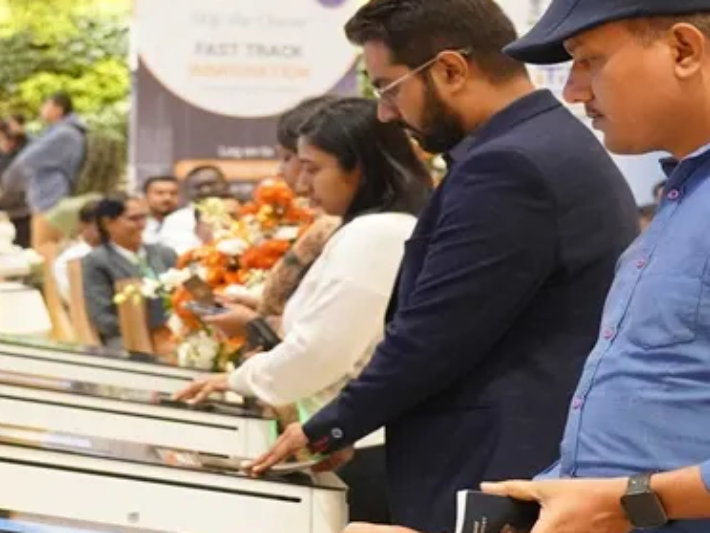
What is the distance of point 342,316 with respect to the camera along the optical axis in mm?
3605

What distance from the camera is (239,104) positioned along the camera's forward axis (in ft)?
34.6

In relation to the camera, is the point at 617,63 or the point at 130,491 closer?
the point at 617,63

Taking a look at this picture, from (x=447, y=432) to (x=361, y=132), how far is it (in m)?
0.92

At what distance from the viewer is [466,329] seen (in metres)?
2.95

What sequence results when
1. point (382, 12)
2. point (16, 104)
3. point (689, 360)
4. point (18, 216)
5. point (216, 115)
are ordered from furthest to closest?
point (16, 104) → point (18, 216) → point (216, 115) → point (382, 12) → point (689, 360)

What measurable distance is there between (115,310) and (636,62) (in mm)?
6927

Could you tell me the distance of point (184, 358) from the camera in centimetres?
520

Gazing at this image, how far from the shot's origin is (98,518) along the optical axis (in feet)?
10.6

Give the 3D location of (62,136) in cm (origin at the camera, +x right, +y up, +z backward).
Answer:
(-192, 85, -1414)

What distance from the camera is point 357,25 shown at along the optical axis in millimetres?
3180

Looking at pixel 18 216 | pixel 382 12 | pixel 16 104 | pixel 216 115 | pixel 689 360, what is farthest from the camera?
pixel 16 104

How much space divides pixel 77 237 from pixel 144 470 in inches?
372

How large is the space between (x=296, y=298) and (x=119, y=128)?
21.8 metres

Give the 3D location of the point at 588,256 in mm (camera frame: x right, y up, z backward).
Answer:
(322, 13, -2993)

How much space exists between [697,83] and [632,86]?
61 mm

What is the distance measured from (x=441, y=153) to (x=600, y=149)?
347 millimetres

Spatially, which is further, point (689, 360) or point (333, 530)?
point (333, 530)

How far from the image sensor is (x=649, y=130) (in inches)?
82.0

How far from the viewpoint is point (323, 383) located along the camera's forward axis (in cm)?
366

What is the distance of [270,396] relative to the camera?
3694mm

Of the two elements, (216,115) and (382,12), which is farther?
(216,115)

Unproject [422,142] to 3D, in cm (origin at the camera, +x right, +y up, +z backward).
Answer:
(10, 19, -325)
